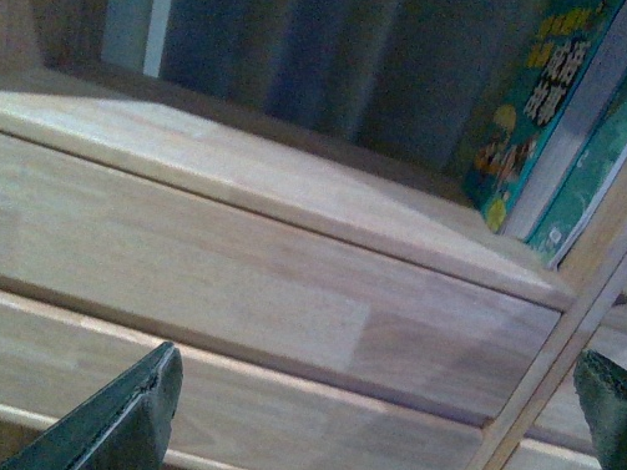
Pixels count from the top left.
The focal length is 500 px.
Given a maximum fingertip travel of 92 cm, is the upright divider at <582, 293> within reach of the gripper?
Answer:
Yes.
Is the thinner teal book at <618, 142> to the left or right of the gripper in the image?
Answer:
Right.
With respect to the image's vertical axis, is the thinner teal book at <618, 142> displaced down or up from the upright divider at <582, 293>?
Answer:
Up.
